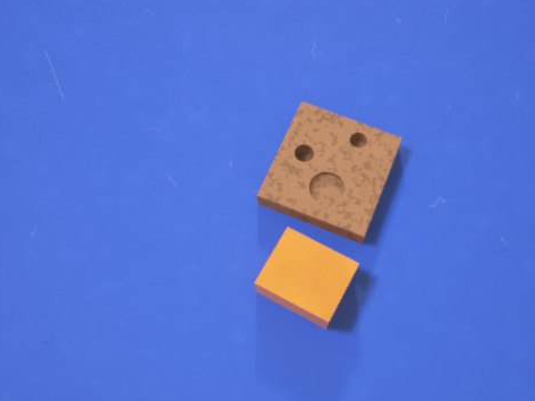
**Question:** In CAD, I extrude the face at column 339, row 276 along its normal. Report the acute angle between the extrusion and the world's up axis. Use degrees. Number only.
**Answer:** 0

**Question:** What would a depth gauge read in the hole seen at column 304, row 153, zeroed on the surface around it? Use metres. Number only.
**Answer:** 0.01

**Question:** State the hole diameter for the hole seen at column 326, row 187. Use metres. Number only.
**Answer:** 0.02

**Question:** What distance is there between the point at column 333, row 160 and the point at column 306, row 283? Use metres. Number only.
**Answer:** 0.08

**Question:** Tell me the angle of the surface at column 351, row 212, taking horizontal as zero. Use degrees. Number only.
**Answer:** 0

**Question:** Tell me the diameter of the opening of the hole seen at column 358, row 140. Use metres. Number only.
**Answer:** 0.01

